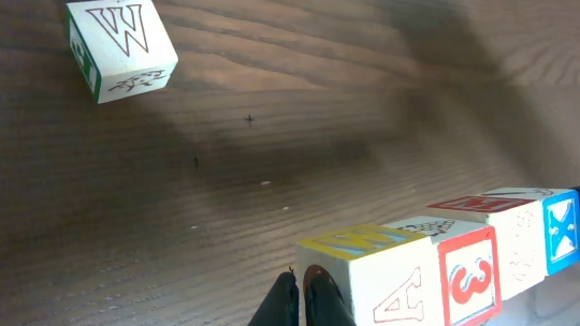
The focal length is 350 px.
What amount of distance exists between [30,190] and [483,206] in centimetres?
17.3

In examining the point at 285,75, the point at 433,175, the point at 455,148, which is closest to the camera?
the point at 285,75

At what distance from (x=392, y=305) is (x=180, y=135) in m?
0.123

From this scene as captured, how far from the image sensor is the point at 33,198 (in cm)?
13.5

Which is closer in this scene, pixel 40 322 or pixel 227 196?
pixel 40 322

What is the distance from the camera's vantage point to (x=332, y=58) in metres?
0.232

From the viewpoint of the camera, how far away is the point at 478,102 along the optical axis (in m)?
0.321

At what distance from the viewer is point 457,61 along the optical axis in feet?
1.035

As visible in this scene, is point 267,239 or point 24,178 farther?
point 267,239

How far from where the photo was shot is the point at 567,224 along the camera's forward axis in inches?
5.37

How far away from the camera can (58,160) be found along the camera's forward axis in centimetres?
14.2

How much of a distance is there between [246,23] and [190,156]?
0.286ft

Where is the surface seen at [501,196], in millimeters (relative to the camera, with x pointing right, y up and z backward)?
(92, -15, -148)

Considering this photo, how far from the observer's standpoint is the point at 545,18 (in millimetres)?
459

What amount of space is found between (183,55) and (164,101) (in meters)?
0.027

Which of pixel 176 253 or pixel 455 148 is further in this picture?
pixel 455 148

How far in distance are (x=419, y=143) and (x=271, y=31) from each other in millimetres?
137

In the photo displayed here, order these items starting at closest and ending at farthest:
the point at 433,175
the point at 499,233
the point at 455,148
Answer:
the point at 499,233 < the point at 433,175 < the point at 455,148

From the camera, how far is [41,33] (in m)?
0.148

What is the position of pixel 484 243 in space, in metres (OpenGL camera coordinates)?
(0.063, -0.026, -0.110)

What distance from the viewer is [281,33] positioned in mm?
214

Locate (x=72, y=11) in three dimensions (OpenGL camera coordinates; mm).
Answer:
(-78, 54, -128)
